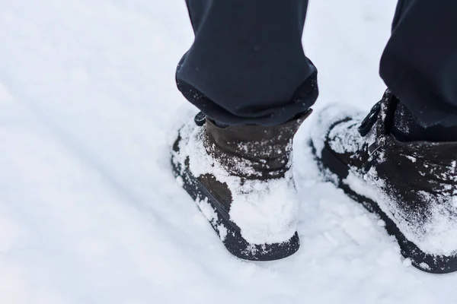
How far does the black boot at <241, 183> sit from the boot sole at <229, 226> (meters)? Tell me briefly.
Straight line: 0.068 metres.
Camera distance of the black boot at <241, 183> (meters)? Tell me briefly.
Approximately 0.815 metres.
